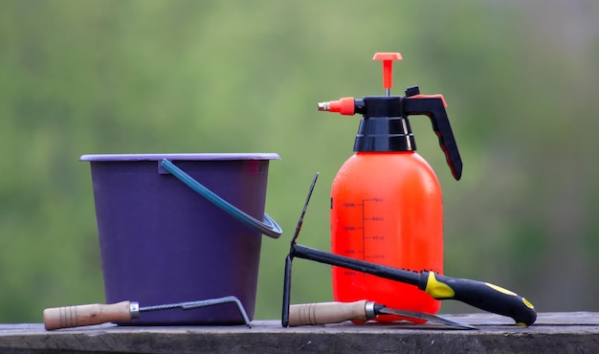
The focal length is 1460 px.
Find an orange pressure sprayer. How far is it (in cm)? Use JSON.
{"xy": [389, 196], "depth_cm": 160.6}
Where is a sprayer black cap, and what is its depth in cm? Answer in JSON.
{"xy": [384, 125], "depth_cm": 163.5}
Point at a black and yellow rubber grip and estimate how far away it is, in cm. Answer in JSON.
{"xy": [479, 296], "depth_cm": 155.2}
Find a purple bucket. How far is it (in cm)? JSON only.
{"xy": [182, 231], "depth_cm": 160.8}
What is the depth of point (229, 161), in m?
1.621
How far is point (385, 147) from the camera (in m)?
1.631
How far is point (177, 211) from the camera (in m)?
1.608
